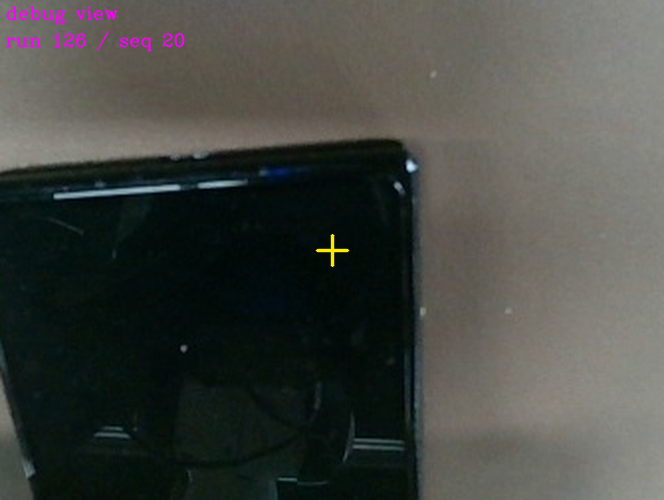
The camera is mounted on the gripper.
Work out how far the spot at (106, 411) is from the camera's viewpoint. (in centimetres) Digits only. 13
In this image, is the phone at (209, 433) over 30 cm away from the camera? no
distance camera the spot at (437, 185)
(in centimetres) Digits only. 13
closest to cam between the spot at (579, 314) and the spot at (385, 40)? spot at (385, 40)
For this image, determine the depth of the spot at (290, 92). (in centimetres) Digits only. 12
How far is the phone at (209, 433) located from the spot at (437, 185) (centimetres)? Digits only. 6
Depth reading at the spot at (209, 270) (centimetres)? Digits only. 12
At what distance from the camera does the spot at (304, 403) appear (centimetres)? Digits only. 13
